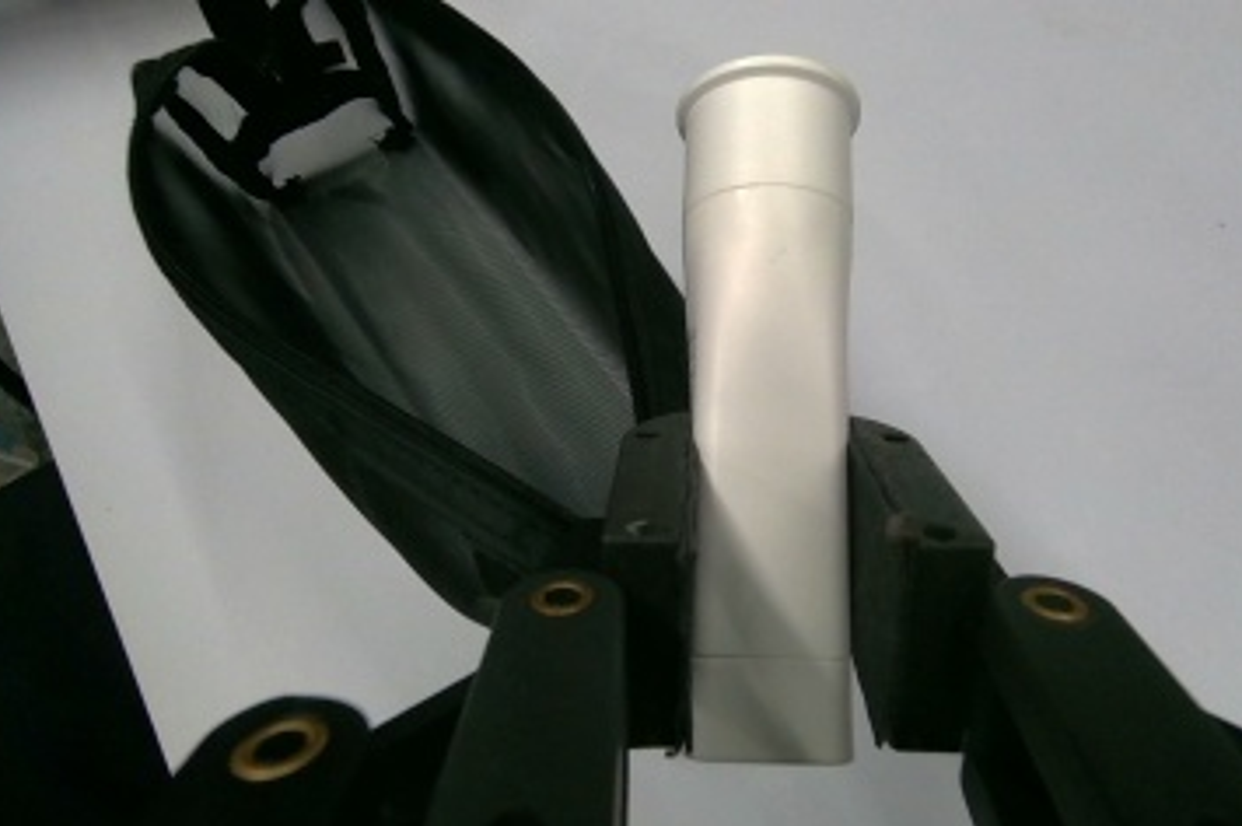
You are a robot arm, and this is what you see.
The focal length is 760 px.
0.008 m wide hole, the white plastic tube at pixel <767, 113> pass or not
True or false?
False.

